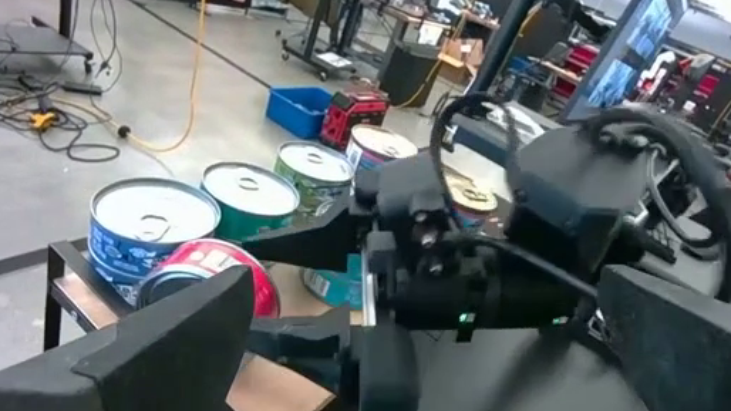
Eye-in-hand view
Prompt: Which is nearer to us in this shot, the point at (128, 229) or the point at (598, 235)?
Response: the point at (598, 235)

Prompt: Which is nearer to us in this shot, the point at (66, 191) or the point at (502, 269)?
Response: the point at (502, 269)

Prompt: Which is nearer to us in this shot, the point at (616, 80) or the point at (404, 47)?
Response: the point at (616, 80)

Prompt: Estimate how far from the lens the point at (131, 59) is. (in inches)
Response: 132 inches

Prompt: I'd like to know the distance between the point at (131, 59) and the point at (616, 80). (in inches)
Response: 130 inches

